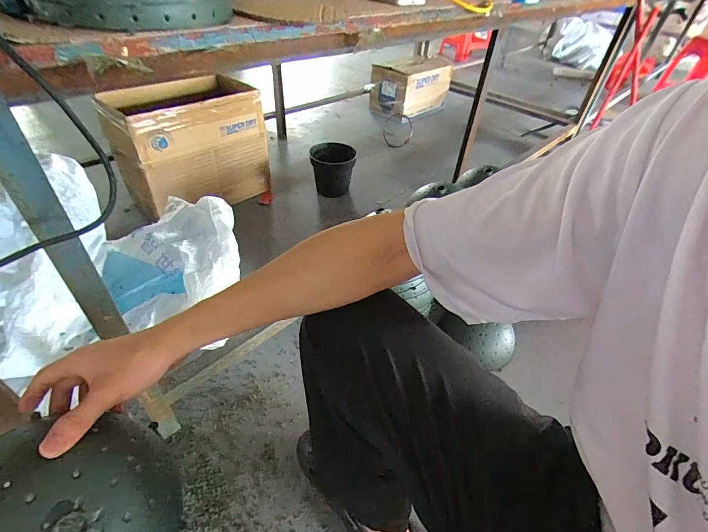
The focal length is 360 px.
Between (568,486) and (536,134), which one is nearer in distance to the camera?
(568,486)

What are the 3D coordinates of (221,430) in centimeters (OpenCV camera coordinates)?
(-29.0, 36.1, 79.1)

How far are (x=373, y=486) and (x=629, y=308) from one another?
41.7cm

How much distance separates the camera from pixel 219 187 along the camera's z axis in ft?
4.840

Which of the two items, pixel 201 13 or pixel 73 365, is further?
pixel 201 13

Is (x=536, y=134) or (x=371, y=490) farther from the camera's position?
(x=536, y=134)

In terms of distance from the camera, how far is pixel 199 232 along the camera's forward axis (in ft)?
2.736

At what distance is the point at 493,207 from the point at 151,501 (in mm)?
394

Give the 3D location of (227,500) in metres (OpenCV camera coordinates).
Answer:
(-0.243, 0.451, 0.695)

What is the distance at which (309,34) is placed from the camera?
1.671 ft

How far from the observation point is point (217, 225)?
2.524 feet

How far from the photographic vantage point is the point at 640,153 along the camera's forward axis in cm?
22.7

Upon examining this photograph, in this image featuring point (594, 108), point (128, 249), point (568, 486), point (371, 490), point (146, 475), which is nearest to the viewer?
point (146, 475)

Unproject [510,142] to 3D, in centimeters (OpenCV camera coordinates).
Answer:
(102.2, -80.8, 235.7)

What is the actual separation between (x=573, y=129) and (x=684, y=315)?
6.960 ft

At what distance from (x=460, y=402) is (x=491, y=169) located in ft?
2.790

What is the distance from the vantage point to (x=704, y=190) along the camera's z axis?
0.203 metres

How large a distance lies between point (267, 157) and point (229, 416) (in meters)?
1.108

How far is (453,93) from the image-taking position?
2.401 meters

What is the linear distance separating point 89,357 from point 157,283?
18.72 inches

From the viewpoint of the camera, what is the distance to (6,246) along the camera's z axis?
726 mm

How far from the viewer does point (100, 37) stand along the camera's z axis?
0.357 meters

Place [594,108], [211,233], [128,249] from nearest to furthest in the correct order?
[211,233], [128,249], [594,108]
